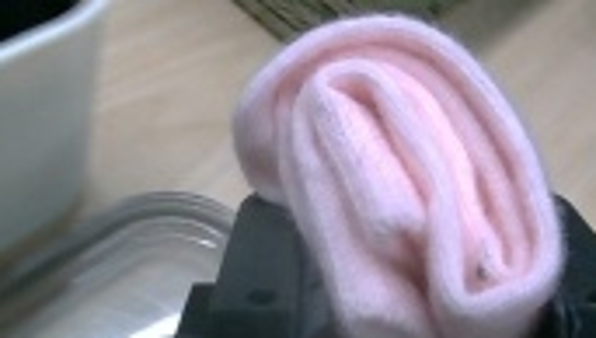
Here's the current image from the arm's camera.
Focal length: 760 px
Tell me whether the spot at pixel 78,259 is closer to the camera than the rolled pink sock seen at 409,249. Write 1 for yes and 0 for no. 0
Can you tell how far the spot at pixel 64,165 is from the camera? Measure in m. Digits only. 0.192
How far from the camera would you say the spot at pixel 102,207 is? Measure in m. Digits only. 0.219
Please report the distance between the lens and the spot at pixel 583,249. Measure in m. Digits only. 0.084
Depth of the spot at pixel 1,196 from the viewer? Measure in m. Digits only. 0.180
